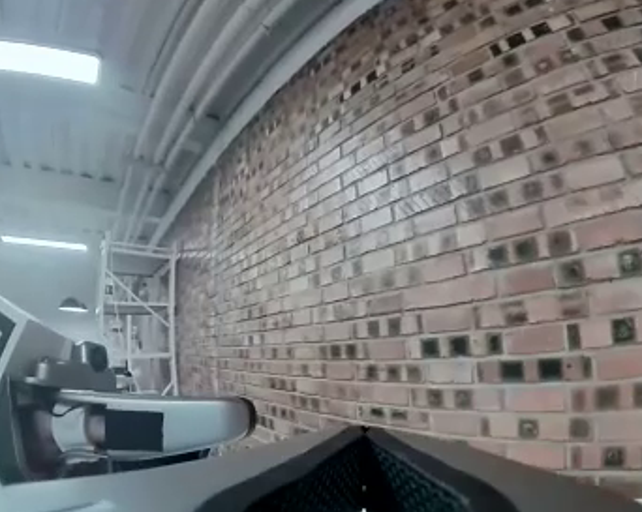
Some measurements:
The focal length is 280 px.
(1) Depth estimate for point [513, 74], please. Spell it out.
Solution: Twenty-one inches
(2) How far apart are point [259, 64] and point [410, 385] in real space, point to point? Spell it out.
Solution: Eighty-five inches
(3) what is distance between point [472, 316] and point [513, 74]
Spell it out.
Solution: Twenty-four inches
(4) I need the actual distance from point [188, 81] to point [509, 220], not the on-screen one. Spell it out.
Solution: Eighty-seven inches
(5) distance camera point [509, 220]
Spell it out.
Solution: Twenty inches
